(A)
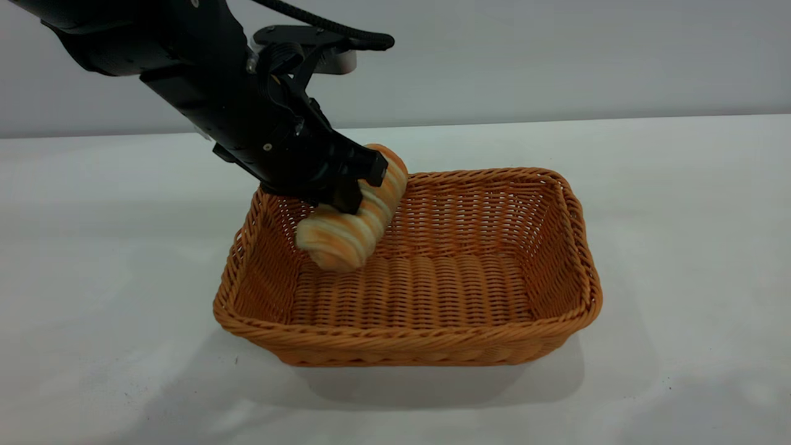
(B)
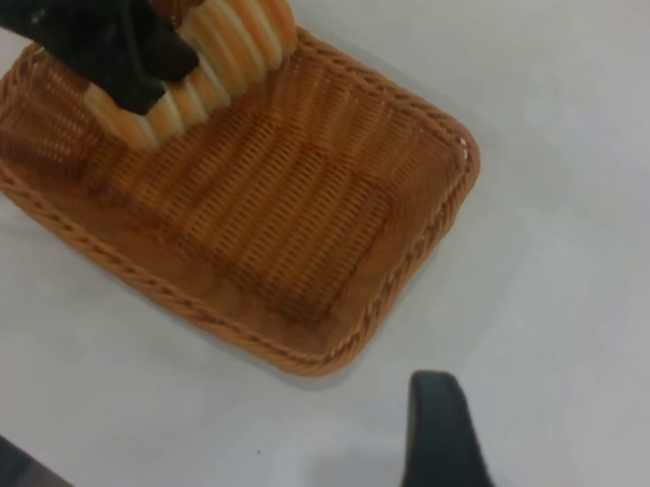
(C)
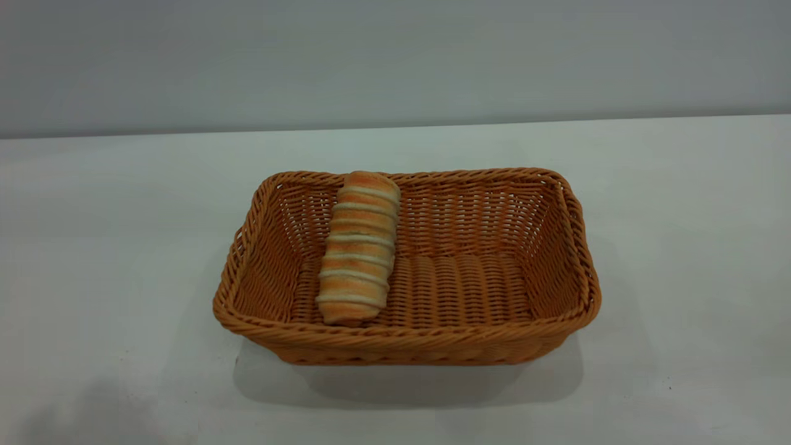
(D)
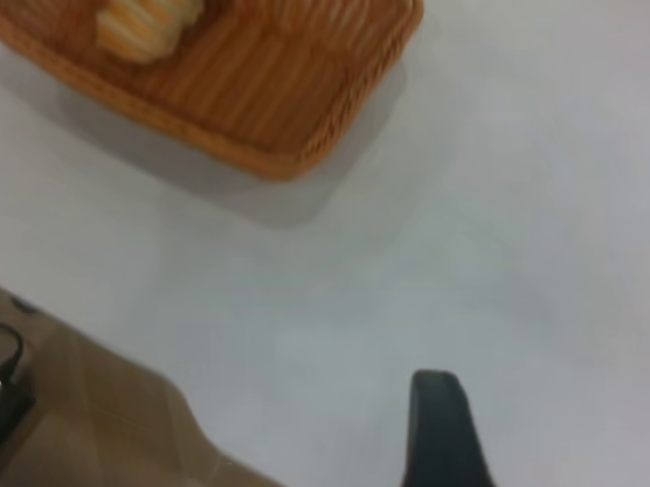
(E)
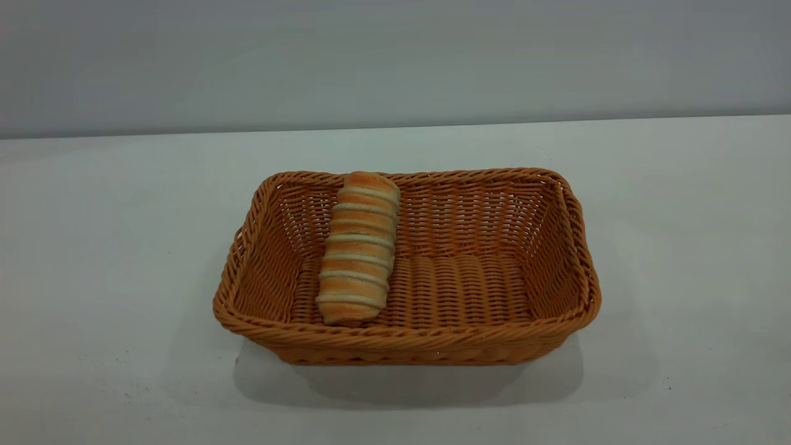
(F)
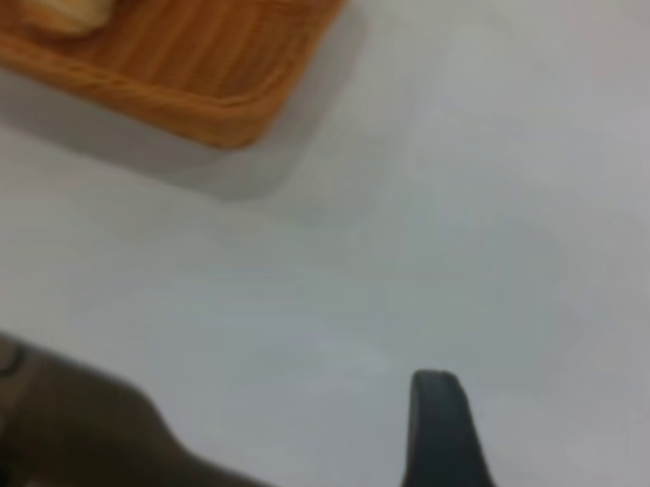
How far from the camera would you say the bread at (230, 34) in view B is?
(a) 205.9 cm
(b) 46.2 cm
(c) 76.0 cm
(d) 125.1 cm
(b)

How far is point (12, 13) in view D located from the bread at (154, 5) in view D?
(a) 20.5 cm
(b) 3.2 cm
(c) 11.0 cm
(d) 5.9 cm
(c)

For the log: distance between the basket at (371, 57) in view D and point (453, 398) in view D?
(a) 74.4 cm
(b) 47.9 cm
(b)

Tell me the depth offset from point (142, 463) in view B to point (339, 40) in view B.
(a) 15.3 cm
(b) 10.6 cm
(b)

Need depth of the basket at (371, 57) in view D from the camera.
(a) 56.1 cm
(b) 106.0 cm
(a)

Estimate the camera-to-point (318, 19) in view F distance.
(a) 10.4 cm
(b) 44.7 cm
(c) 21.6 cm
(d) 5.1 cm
(b)

